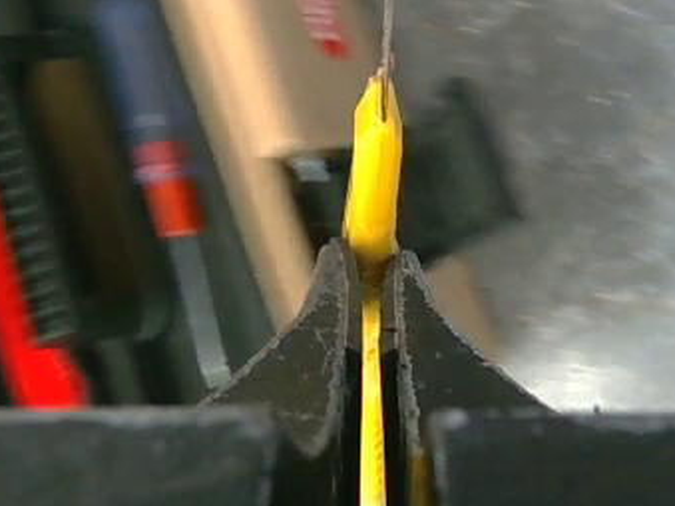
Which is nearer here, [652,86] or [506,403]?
[506,403]

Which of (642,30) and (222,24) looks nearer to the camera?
(222,24)

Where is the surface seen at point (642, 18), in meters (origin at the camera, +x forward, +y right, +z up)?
(0.340, 0.139, 0.107)

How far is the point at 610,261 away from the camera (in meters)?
0.359

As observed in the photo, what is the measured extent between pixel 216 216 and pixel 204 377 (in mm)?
64

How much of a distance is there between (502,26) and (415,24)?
48 mm

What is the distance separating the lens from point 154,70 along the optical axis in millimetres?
311

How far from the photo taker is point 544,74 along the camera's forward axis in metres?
0.366

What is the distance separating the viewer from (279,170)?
0.246 meters

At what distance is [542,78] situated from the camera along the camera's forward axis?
366mm

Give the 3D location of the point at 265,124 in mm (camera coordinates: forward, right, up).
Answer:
(244, -22, 40)

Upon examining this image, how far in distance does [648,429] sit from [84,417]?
25 millimetres

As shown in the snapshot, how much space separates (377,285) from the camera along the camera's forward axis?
0.432 feet

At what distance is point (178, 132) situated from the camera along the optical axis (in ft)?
1.014

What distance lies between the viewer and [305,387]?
87mm

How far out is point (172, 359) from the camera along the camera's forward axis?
1.086ft

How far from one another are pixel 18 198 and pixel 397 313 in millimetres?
248

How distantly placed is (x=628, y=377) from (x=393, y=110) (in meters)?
0.271

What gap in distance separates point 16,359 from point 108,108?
0.403 ft

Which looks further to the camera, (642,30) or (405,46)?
(405,46)

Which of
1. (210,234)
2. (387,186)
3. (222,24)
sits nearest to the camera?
(387,186)

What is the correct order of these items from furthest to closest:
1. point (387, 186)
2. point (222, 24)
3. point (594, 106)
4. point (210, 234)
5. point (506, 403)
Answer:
point (594, 106) > point (210, 234) > point (222, 24) > point (387, 186) > point (506, 403)

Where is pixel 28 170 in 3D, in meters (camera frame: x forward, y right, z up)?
(0.313, -0.121, 0.033)
